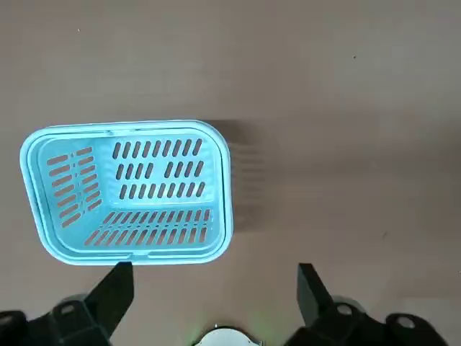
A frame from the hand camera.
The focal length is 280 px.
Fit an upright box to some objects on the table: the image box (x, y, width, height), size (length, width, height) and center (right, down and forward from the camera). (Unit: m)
1. light blue plastic basket: [20, 120, 213, 145], [0.320, 0.233, 0.181], [-0.158, 0.016, 0.526] m

